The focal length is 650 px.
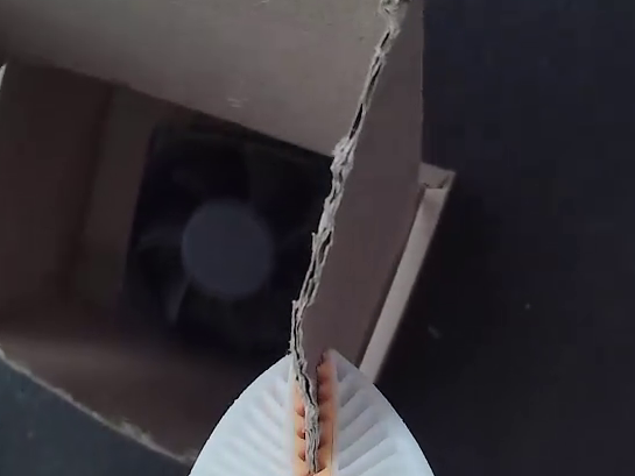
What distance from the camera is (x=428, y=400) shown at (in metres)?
0.285

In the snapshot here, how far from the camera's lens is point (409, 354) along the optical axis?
0.933ft

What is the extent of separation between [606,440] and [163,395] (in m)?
0.207

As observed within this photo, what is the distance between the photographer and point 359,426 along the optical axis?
121 millimetres

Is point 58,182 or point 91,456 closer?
point 58,182

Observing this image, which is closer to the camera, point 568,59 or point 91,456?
point 568,59

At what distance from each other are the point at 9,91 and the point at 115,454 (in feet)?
0.690

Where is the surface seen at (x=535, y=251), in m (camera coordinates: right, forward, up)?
(0.095, 0.267, -0.005)

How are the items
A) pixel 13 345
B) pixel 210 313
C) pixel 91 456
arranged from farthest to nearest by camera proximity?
pixel 91 456 → pixel 210 313 → pixel 13 345

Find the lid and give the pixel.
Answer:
[373,194]

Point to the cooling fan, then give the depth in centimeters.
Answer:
(224,248), 28.1 centimeters

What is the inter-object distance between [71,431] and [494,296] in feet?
0.806

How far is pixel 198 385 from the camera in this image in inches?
10.68

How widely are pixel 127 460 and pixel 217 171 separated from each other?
173mm

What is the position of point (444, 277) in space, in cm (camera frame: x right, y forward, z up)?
(5.6, 27.8, -1.7)

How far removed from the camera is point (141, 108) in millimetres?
296

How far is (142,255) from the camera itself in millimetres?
289

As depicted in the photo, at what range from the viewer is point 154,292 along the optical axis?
0.962 ft

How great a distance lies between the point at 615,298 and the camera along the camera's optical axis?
0.259 meters
